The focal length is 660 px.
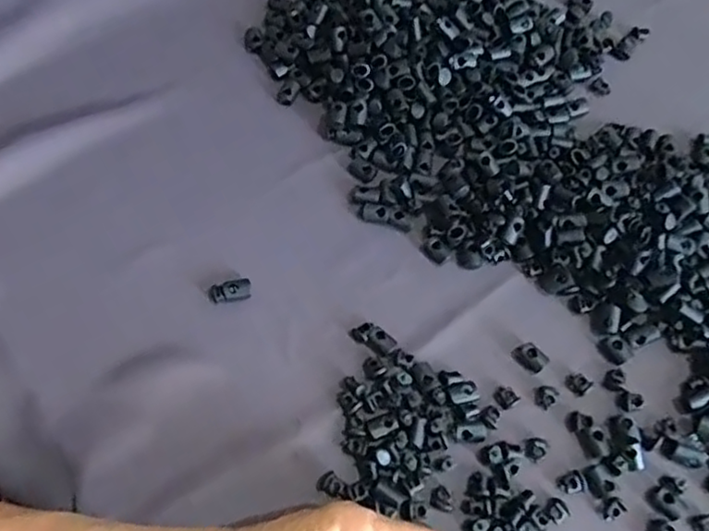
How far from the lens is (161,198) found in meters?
0.37

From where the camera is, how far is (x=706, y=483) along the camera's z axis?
1.070ft

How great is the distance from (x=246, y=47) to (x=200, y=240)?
0.14 meters

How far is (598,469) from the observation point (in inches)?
12.60

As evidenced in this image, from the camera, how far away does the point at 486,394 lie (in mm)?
331

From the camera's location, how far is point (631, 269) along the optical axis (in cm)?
35.1

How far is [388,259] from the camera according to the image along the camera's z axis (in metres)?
0.36

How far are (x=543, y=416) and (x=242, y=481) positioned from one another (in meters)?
0.15

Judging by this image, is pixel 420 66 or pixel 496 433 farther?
pixel 420 66

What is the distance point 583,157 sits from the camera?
1.257ft

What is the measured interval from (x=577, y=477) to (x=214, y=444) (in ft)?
0.57

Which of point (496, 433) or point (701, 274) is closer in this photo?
point (496, 433)

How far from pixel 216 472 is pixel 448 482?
0.363ft

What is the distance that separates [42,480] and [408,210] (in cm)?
23.2

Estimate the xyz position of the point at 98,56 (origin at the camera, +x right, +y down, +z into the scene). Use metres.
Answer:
(-0.159, -0.130, 0.398)

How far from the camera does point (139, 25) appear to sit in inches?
16.16

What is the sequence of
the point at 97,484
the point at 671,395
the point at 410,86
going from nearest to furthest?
the point at 97,484 < the point at 671,395 < the point at 410,86

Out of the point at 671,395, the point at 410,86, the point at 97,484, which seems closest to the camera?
the point at 97,484

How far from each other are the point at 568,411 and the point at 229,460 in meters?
0.17

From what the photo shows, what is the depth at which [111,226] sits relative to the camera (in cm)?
36.0

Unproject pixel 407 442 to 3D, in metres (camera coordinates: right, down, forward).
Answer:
(0.025, 0.085, 0.315)

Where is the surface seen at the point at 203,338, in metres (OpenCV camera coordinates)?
(-0.078, 0.038, 0.335)

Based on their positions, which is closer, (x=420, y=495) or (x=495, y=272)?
(x=420, y=495)
